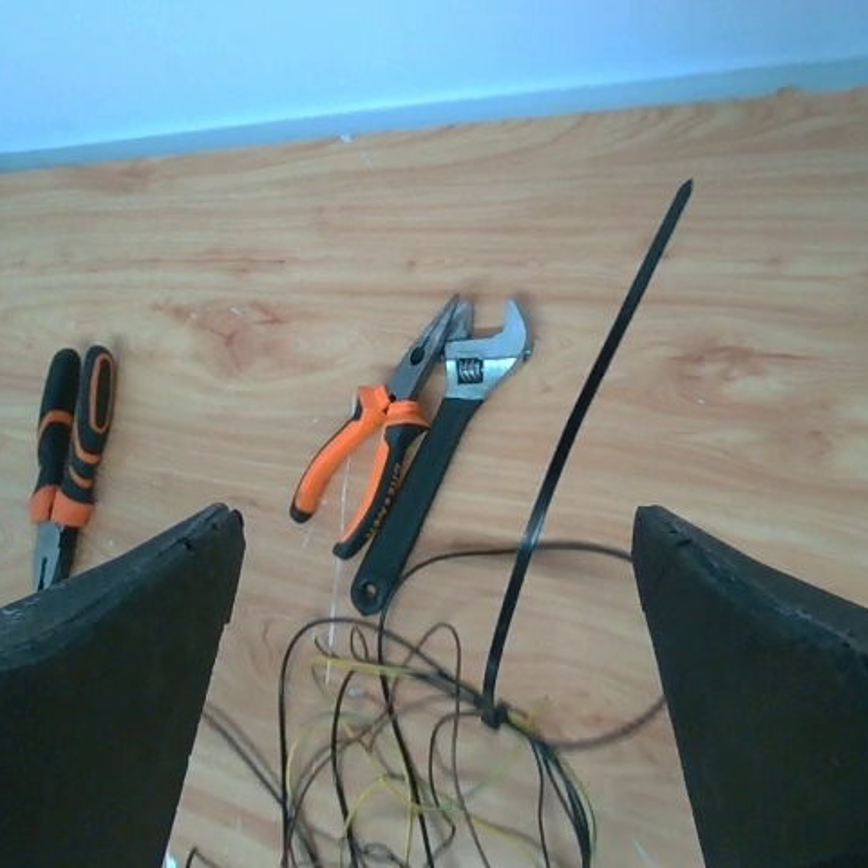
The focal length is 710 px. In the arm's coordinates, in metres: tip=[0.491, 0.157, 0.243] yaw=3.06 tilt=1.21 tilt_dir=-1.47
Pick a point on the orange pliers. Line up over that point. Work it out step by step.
Orange pliers: pixel (391, 407)
Spot straight below the gripper: (619, 595)
Offset right in the image ≈ -0.114 m
Offset up in the image ≈ 0.103 m
Image right, in the arm's axes = (cos(yaw), sin(yaw)) = (cos(3.06), sin(3.06)) = (-0.997, 0.082)
Image up, in the arm's axes = (-sin(yaw), cos(yaw)) = (-0.082, -0.997)
Move = offset right × image right + offset up × image up = -0.114 × (-0.997, 0.082) + 0.103 × (-0.082, -0.997) = (0.105, -0.112) m
New position = tip + move = (0.491, 0.157) + (0.105, -0.112) = (0.596, 0.045) m
Distance to move = √(0.105² + (-0.112)²) = 0.154 m
Lined up to begin with (within 0.02 m)? 0.154 ≥ 0.02, so no
